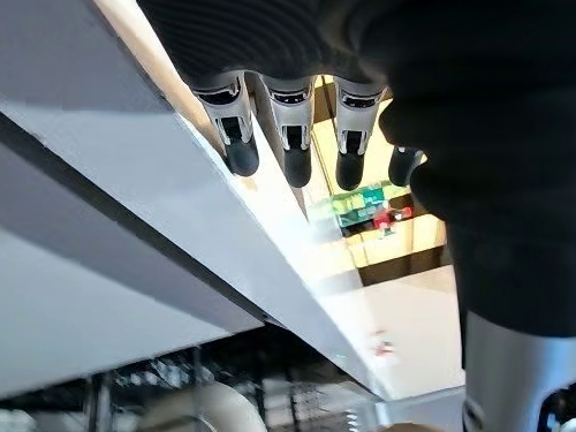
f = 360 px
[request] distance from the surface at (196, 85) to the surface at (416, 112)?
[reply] Around 2.3 inches, point to point.
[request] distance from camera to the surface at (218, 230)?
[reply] 5.8 inches.
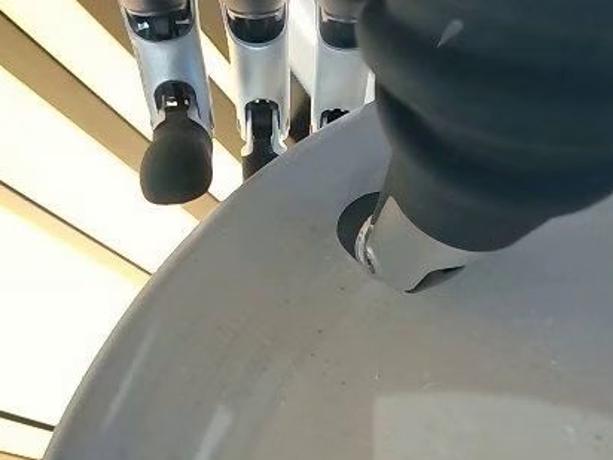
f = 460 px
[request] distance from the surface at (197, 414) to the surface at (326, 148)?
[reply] Around 2.5 inches, point to point.
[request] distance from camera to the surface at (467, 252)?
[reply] 3.3 inches.
